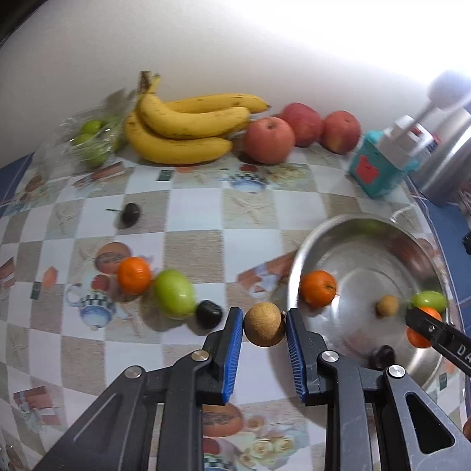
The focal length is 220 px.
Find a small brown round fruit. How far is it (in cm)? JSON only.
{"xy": [263, 324], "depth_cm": 11.2}
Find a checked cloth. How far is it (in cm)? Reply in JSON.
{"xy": [192, 203], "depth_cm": 25.0}
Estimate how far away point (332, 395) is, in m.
0.06
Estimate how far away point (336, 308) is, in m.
0.23
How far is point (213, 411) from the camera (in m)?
0.16
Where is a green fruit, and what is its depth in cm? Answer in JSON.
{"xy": [174, 293], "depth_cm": 17.4}
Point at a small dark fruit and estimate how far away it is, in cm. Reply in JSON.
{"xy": [207, 314], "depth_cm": 18.6}
